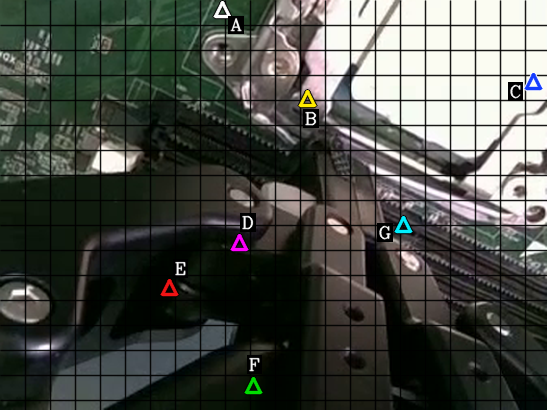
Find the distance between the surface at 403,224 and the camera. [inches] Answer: 6.9 inches
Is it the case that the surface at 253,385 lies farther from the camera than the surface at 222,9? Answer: no
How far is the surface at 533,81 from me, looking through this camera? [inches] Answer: 5.9 inches
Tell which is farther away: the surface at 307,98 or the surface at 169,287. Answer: the surface at 307,98
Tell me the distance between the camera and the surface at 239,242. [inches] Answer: 4.4 inches
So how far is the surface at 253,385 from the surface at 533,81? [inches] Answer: 4.1 inches
